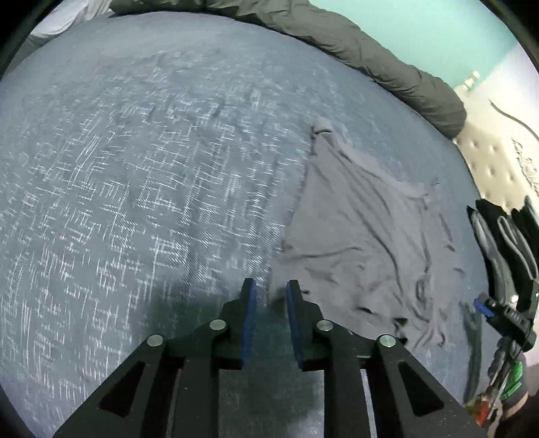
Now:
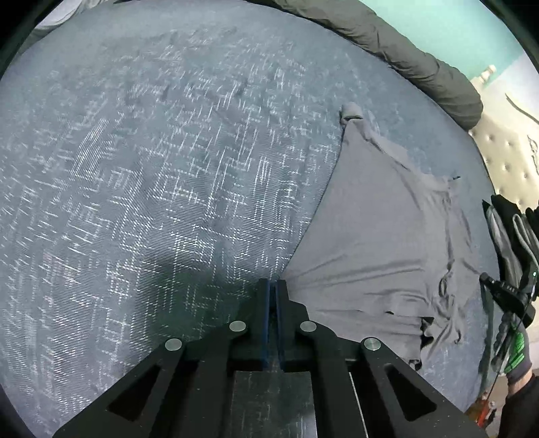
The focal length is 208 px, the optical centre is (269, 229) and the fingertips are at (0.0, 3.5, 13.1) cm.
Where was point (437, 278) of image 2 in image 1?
[413, 281]
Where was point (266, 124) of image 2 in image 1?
[239, 141]
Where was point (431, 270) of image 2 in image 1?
[405, 272]
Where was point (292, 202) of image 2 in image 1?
[259, 212]
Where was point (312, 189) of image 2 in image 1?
[280, 199]
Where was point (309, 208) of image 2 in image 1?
[276, 216]
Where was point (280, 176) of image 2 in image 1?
[249, 188]
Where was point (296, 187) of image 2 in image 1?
[264, 198]
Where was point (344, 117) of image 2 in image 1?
[315, 132]
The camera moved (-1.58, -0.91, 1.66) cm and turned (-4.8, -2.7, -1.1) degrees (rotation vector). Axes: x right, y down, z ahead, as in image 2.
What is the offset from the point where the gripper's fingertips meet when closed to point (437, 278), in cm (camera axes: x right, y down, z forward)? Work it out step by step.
In image 1: (413, 281)
Lens distortion: too large to triangulate
Depth ≈ 17.1 cm
Right of the camera ≈ 18.8 cm
Down from the camera ≈ 5.5 cm
Offset = (right, down, depth) − fingertips = (18.8, 5.5, 17.1) − (0.0, 3.5, 13.1) = (18.8, 2.0, 4.0) cm
Between the fingers? no
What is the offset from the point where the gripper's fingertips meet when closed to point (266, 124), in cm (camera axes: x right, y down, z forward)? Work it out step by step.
In image 1: (239, 141)
Lens distortion: too large to triangulate
Depth ≈ 15.7 cm
Right of the camera ≈ -0.2 cm
Down from the camera ≈ -8.7 cm
Offset = (right, down, depth) − fingertips = (-0.2, -8.7, 15.7) − (0.0, 3.5, 13.1) = (-0.2, -12.2, 2.6) cm
Between the fingers? no
